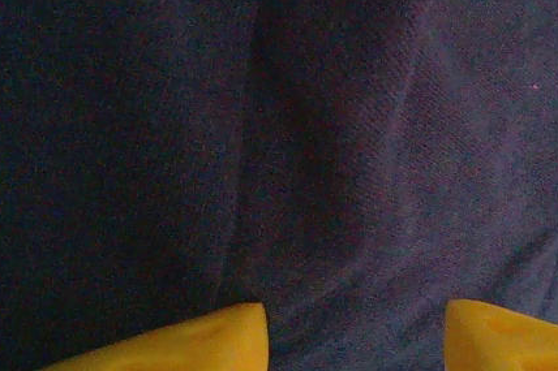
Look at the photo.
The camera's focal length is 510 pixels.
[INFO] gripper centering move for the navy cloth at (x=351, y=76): left: 0.000 m / up: 0.044 m
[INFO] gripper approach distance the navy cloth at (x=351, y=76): 0.010 m
